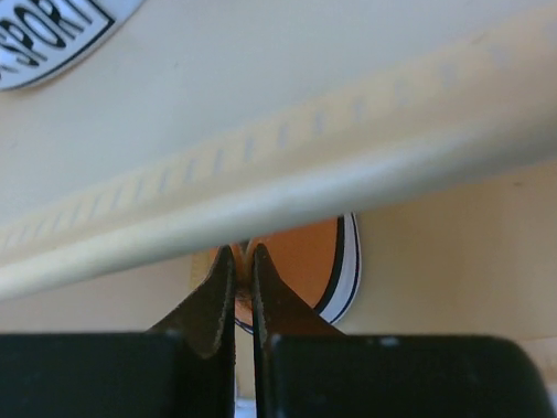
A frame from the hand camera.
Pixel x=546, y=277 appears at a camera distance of 0.164 metres.
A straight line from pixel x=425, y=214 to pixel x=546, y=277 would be 0.052 metres long.
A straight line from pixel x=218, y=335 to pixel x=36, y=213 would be 0.036 metres long.
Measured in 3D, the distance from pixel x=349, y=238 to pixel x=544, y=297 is 0.072 metres.
